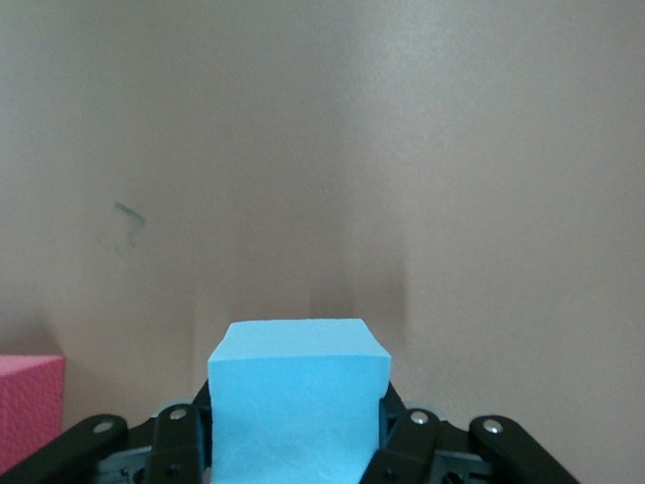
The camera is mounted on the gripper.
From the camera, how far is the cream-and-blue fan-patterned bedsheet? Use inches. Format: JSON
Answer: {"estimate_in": null}
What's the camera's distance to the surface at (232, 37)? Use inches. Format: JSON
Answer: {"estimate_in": 8.4}
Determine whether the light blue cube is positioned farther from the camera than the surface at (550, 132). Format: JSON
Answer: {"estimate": false}
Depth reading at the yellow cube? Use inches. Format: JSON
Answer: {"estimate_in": null}
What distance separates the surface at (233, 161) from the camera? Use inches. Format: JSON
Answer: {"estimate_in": 8.2}
